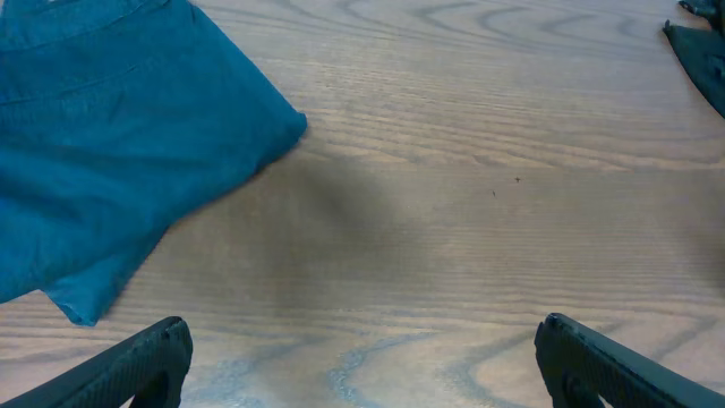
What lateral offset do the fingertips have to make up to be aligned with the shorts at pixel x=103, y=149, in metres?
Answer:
My estimate is 0.215 m to the left.
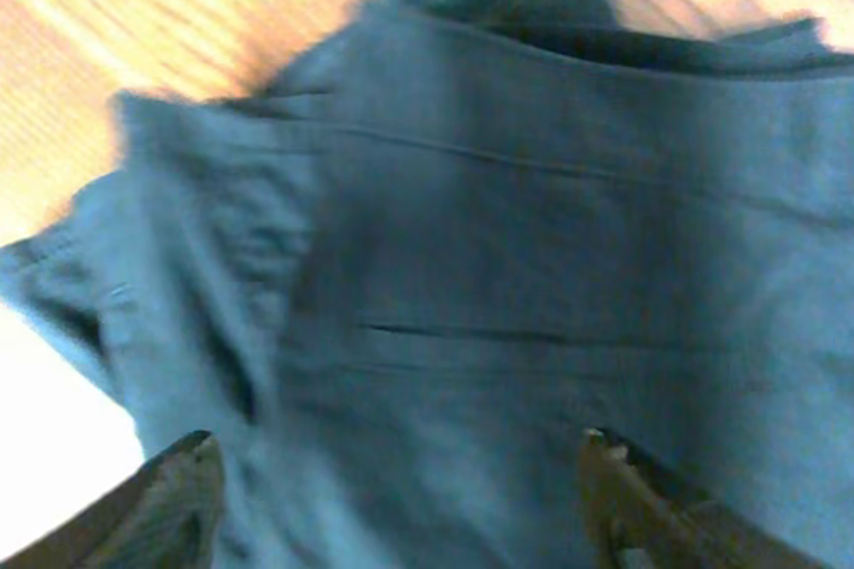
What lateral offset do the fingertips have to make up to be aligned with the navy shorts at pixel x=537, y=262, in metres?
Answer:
My estimate is 0.055 m to the right.
